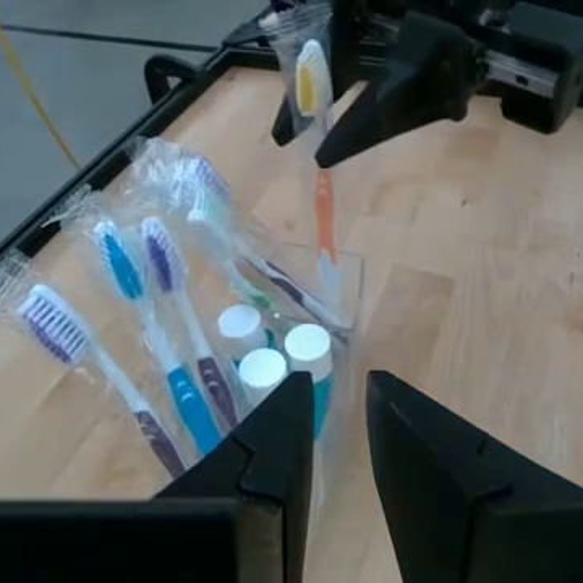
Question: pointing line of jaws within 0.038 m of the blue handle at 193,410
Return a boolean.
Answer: False

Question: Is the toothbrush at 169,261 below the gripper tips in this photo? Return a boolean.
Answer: False.

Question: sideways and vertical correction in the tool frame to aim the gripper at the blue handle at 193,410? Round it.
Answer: Left: 0.05 m, then down: 0.06 m.

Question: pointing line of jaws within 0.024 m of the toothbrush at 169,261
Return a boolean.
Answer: False

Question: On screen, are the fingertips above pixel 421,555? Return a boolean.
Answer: True.

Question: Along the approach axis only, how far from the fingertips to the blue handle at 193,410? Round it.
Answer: ~0.09 m.

